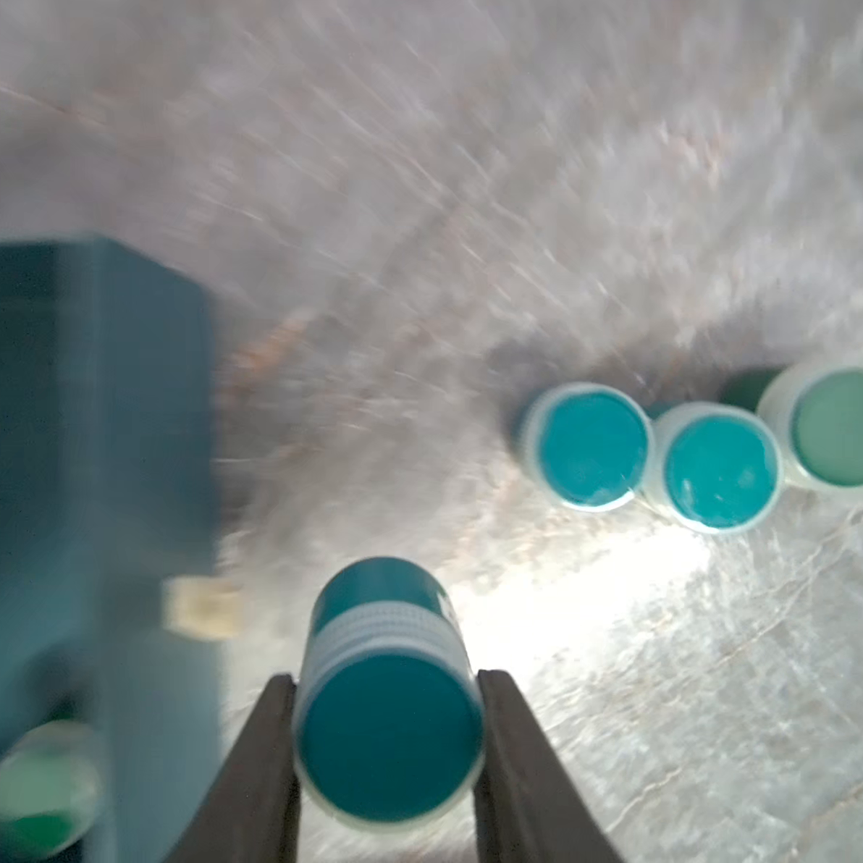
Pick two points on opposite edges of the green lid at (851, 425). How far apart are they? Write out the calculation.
True size ≈ 2.9 cm
Edges: (851, 369), (851, 486)
Apparent size = 486 − 369 = 117 px
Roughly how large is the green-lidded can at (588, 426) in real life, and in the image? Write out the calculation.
True size ≈ 3.3 cm
Edges: (561, 502), (604, 385)
Apparent size = √((604 − 561)² + (502 − 385)²) = 125 px
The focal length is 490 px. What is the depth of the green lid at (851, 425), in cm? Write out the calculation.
Distance = focal length × true size ÷ apparent size = 490 × 2.9 ÷ 117 = 12.1 cm
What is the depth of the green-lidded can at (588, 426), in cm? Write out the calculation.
Distance = focal length × true size ÷ apparent size = 490 × 3.3 ÷ 125 = 12.9 cm
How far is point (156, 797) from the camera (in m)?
0.14
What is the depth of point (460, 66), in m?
0.16
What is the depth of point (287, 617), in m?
0.18
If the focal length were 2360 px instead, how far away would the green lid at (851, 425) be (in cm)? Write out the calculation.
Distance = focal length × true size ÷ apparent size = 2360 × 2.9 ÷ 117 = 58.5 cm
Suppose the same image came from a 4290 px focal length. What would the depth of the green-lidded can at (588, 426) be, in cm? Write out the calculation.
Distance = focal length × true size ÷ apparent size = 4290 × 3.3 ÷ 125 = 113.3 cm
